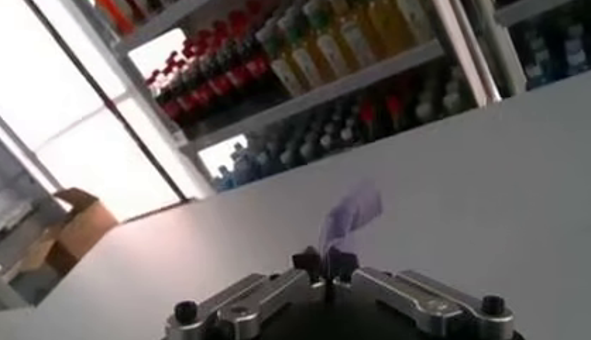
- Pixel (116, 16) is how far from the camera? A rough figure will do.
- approximately 135 centimetres
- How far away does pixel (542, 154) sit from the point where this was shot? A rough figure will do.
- approximately 41 centimetres
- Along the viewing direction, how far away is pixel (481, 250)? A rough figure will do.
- approximately 36 centimetres
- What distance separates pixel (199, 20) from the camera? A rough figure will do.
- approximately 154 centimetres
